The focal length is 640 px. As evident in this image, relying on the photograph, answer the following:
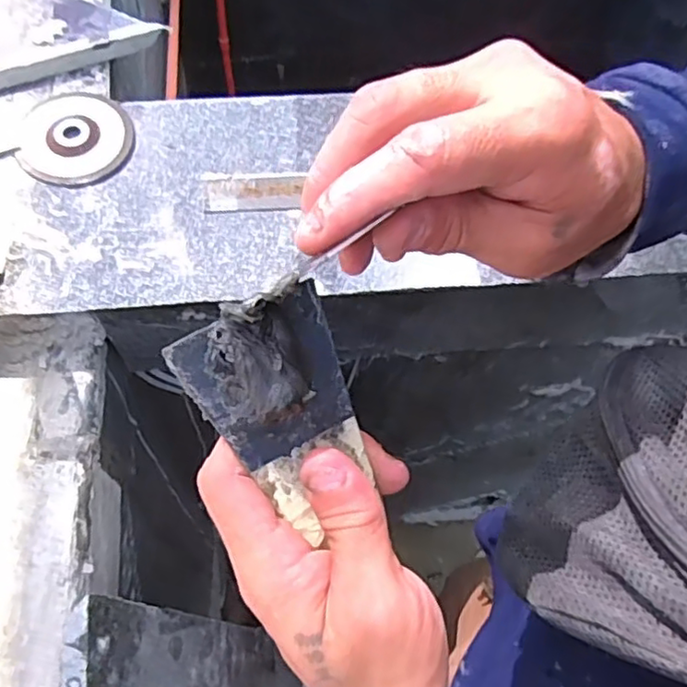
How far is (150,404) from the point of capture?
0.70 meters

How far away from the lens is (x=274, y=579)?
207mm

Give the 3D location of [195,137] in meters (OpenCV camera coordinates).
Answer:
(-0.128, -0.174, 0.554)

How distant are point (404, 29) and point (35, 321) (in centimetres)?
177.3

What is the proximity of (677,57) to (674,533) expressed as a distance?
176.7 cm

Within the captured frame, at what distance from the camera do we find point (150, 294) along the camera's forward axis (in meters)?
0.48

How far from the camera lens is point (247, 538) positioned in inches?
8.29

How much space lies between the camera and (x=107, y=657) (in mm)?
397

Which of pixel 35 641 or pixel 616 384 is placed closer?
pixel 616 384

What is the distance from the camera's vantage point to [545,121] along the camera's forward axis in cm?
19.7

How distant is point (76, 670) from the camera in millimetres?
371

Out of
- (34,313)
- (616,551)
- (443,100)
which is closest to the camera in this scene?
(443,100)

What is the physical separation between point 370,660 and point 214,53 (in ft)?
6.34

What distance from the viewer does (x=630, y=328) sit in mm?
656

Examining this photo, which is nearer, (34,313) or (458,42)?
(34,313)

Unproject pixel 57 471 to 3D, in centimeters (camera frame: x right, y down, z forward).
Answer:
(-21.4, 9.6, 45.7)

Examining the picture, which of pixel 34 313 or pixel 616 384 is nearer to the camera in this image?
pixel 616 384

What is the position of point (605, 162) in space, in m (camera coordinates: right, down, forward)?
(0.080, -0.055, 0.212)

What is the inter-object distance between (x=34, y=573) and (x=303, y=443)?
0.30 meters

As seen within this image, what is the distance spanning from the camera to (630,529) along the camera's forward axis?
10.72 inches

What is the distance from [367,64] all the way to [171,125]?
1.64 meters

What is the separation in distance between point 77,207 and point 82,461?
20.4 centimetres

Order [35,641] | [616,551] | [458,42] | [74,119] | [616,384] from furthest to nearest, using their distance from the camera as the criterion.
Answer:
[458,42] > [74,119] > [35,641] > [616,384] > [616,551]
